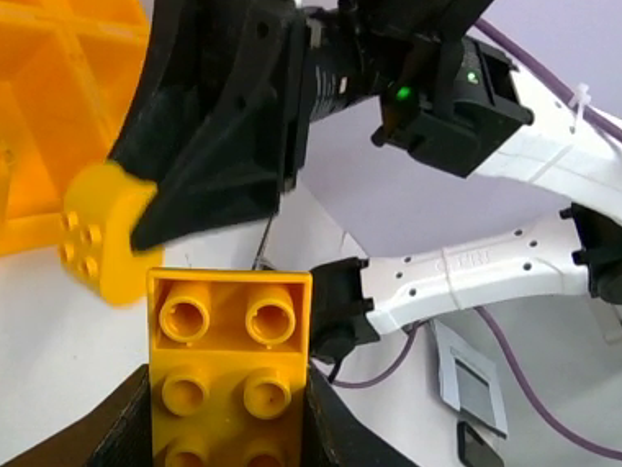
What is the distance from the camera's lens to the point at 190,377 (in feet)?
0.392

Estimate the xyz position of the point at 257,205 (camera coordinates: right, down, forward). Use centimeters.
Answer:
(-2.7, -1.4, 33.0)

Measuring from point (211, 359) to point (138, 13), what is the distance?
59.2 centimetres

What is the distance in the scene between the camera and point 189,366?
12.2 centimetres

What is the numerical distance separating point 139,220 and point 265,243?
506 mm

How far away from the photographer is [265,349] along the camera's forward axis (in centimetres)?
12.3

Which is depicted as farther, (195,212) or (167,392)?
(195,212)

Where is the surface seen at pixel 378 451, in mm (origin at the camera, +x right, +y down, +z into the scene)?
(10, 33, 95)

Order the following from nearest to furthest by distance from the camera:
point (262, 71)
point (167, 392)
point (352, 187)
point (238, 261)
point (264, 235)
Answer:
1. point (167, 392)
2. point (262, 71)
3. point (238, 261)
4. point (264, 235)
5. point (352, 187)

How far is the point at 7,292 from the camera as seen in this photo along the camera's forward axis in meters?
0.481

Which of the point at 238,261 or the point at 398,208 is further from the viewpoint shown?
the point at 398,208

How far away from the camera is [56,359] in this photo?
19.32 inches

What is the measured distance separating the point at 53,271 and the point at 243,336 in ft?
1.474

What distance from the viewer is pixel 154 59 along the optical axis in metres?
0.311

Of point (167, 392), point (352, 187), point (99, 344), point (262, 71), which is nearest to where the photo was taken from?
point (167, 392)

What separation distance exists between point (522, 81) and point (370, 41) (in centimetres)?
12.6

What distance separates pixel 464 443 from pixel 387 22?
82.9 centimetres

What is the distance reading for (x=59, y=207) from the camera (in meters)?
0.559

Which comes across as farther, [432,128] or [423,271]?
[423,271]

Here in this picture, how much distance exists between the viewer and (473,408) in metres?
1.058

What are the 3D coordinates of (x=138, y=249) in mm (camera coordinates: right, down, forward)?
(-81, 8, 294)

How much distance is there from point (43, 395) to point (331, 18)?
34.0 cm

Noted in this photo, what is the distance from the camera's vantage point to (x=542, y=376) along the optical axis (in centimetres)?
124.8
